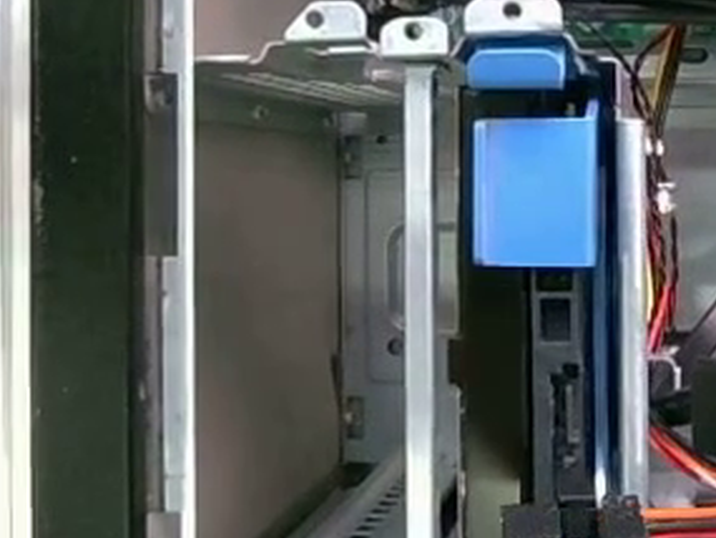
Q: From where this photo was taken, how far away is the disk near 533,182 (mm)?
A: 172
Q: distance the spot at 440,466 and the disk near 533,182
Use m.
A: 0.056
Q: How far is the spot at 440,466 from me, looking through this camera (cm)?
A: 18.9
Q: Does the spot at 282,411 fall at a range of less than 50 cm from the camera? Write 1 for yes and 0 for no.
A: 1
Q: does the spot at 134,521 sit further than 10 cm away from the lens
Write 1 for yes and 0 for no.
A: 1
